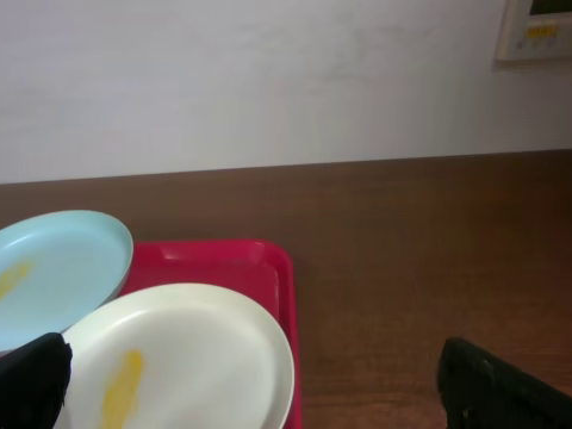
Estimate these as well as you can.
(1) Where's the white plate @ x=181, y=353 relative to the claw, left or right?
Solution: left
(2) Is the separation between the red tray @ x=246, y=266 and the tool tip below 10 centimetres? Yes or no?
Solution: no
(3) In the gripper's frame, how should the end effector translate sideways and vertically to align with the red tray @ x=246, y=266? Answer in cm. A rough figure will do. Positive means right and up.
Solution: (-1, -14)
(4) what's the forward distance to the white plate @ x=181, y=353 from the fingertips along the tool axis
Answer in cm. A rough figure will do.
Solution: 16
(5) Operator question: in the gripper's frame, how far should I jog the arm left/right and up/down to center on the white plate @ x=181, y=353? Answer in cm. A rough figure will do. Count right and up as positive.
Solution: (-6, -16)
